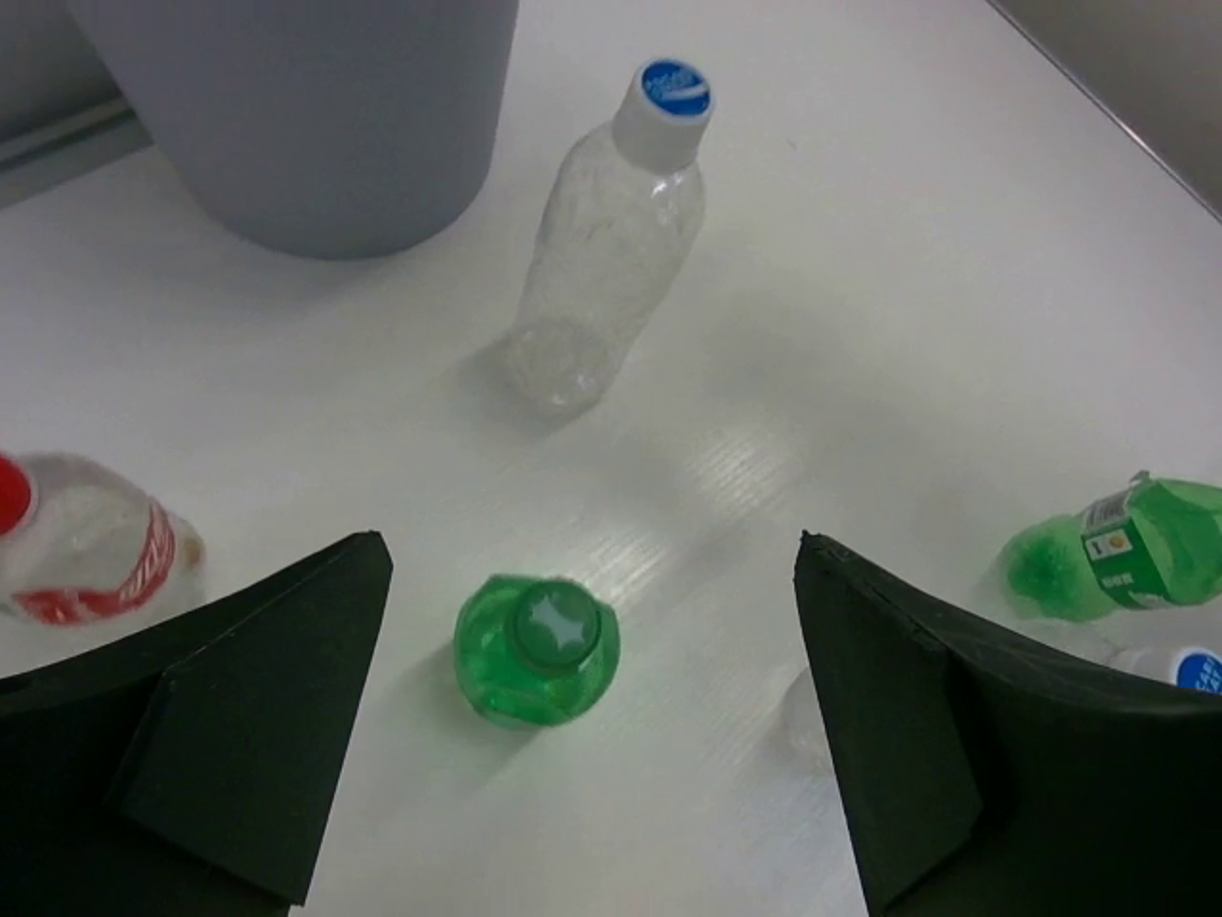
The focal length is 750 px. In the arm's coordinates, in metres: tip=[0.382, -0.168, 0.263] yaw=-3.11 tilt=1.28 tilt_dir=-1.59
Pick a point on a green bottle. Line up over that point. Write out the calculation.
Green bottle: at (537, 640)
Spot straight below the gripper: (549, 636)
Gap right in the picture ≈ -0.004 m
Gap up in the picture ≈ -0.001 m
Picture right, in the arm's axes = (cos(yaw), sin(yaw)) = (cos(-3.11), sin(-3.11)) = (-1.000, -0.032)
Picture up, in the arm's axes = (-sin(yaw), cos(yaw)) = (0.032, -1.000)
Move = gap right × picture right + gap up × picture up = -0.004 × (-1.000, -0.032) + (-0.001) × (0.032, -1.000) = (0.004, 0.001) m
Goal = tip + move = (0.382, -0.168) + (0.004, 0.001) = (0.386, -0.167) m
Length of the move = √(0.004² + 0.001²) = 0.004 m
Lined up before the move (within 0.02 m)? 0.004 < 0.02, so yes
